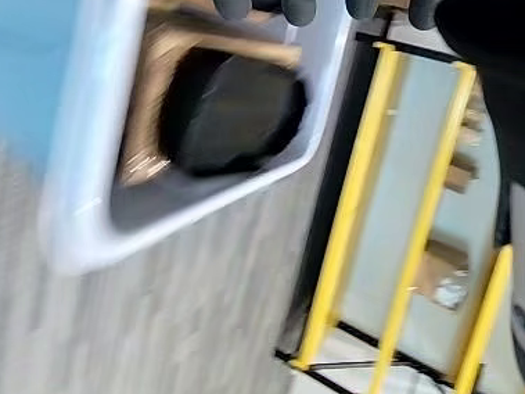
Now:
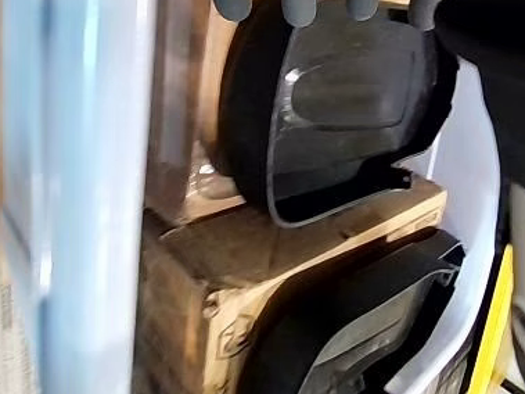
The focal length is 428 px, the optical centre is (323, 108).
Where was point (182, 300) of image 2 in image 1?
hidden
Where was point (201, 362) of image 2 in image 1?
[144, 85]
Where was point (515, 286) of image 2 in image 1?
on the gripper
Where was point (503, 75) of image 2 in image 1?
on the gripper
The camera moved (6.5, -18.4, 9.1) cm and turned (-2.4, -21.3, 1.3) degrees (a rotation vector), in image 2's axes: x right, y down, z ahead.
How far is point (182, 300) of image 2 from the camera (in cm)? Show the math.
Match in image 1: hidden, so can't triangulate
Depth by eye ≈ 27.0 cm
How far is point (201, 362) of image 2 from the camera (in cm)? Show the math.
Match in image 1: (144, 85)
Lens distortion: small
Without the rotation = (144, 85) rotated by (2.4, 21.3, -1.3) degrees = (312, 71)
Disparity in y = 71 − 362 = -291 px
Pixels from centre = 71 − 108 = -37 px
Depth = (focal length × move down − pixels from centre × move ahead) / disparity = (428 × (-18.4) − (-37) × 9.1) / (-291) = (-7875.2 − (-336.7)) / (-291) = -7538.5 / (-291) = 25.9 cm
